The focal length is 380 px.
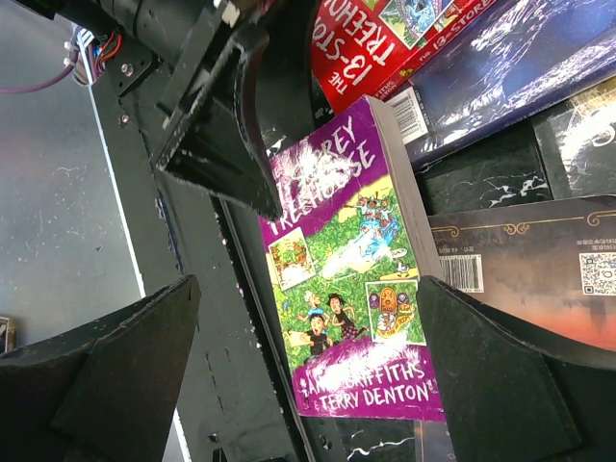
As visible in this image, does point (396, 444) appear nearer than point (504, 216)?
No

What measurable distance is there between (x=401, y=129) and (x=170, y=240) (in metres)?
0.25

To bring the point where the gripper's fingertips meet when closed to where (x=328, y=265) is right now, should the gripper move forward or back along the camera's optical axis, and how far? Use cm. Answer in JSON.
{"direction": "forward", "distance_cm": 11.4}

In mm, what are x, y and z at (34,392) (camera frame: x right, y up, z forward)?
(-46, -26, 61)

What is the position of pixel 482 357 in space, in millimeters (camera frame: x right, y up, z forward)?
(42, -30, 93)

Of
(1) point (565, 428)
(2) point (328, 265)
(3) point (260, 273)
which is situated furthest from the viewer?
(3) point (260, 273)

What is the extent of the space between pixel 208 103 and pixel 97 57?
0.38 metres

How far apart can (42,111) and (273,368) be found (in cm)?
48.6

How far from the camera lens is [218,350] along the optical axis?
34.8 centimetres

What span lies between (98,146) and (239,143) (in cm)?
33.0

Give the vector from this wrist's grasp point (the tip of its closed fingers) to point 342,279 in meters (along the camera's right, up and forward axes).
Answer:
(0.022, -0.011, 0.106)

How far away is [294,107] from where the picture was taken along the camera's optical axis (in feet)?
0.95

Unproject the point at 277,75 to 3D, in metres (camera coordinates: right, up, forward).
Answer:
(-0.025, 0.117, 0.275)

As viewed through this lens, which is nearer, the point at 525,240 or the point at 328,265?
the point at 525,240

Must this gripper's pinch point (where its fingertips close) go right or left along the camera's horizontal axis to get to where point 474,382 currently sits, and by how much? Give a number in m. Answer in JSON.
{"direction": "right", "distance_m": 0.044}

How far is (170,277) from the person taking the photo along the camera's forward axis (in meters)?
0.38

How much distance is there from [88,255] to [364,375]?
1.223 ft

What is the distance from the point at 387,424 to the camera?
275 millimetres

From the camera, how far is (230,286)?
34.8 centimetres

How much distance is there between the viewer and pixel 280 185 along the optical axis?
29.3 centimetres

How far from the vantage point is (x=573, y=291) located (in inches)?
7.54

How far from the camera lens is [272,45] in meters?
0.26

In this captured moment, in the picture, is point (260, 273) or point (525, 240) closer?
point (525, 240)

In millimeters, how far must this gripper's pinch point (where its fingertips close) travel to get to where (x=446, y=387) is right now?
61

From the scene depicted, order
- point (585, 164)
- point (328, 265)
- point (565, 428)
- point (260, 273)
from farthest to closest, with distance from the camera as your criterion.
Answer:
1. point (260, 273)
2. point (328, 265)
3. point (585, 164)
4. point (565, 428)

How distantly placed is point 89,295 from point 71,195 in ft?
0.43

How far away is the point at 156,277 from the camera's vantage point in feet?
1.28
